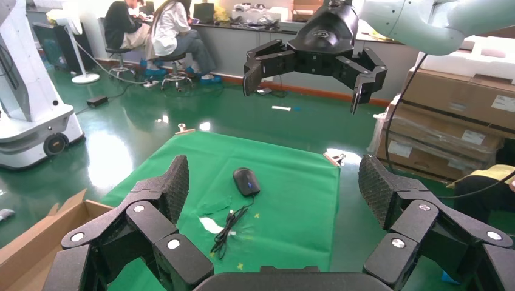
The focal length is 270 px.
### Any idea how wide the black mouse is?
6.0 cm

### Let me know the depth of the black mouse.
72.2 cm

